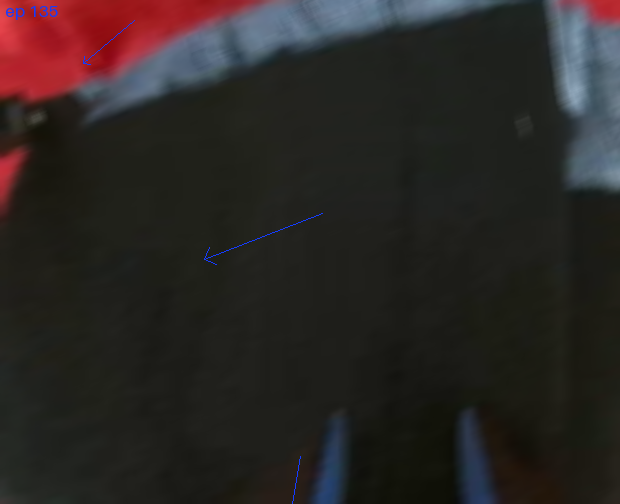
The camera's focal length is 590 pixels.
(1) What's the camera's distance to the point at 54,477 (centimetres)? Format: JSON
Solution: {"answer_cm": 18.1}
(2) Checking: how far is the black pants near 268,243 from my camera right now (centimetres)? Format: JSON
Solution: {"answer_cm": 16.7}
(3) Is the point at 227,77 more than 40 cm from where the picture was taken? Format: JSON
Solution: {"answer": false}
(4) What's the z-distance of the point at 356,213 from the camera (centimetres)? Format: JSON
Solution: {"answer_cm": 15.5}
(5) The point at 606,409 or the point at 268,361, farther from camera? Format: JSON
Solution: {"answer": "point at 268,361"}
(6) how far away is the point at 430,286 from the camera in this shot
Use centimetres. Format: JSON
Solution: {"answer_cm": 13.9}
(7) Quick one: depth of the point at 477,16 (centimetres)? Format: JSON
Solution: {"answer_cm": 15.6}
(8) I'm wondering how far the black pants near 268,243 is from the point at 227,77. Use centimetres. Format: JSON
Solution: {"answer_cm": 6.8}
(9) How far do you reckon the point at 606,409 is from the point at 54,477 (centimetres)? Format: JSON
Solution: {"answer_cm": 17.4}
